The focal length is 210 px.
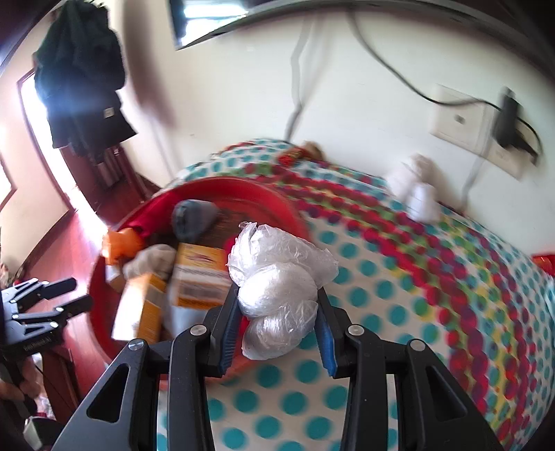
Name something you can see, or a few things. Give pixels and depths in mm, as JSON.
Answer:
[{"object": "dotted cloth", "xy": [434, 312], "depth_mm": 179}]

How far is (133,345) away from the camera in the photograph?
0.063 m

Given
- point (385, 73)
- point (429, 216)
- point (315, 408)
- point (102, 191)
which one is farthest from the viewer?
point (102, 191)

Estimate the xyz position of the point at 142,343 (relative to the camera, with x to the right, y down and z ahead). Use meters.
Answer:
(-0.053, 0.041, 0.065)

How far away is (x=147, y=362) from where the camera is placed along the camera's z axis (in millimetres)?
60

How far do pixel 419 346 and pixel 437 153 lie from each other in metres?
0.271

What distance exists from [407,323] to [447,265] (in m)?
0.110

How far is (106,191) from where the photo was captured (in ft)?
5.967

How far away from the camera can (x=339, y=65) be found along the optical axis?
20.3 cm

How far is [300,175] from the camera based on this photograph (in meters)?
0.362

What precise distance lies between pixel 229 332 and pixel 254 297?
0.021 m

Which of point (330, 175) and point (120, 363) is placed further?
point (330, 175)

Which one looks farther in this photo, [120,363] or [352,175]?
[352,175]

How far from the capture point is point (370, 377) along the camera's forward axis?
0.052 m

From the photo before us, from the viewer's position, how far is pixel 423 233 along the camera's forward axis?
253 mm

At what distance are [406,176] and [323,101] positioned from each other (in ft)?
0.537

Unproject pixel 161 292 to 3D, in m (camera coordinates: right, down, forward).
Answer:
(-0.120, 0.055, 0.196)

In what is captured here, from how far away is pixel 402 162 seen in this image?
0.251 meters
